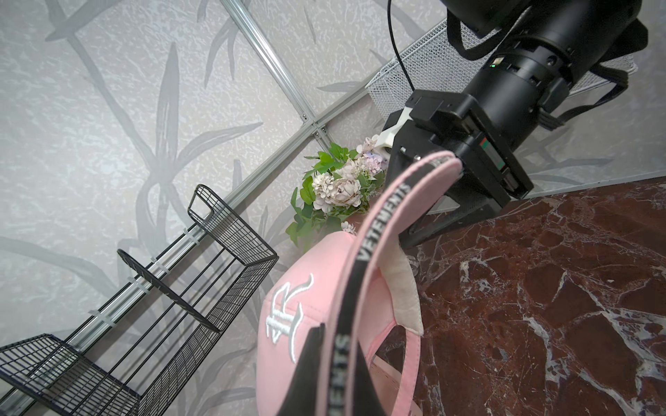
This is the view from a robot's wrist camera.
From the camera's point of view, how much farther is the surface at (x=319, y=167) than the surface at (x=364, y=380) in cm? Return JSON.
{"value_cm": 40.3}
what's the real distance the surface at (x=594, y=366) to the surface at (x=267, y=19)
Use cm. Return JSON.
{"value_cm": 90.1}
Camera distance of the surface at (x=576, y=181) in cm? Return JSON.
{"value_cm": 51.0}
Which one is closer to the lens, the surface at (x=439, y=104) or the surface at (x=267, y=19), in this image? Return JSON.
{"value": "surface at (x=439, y=104)"}
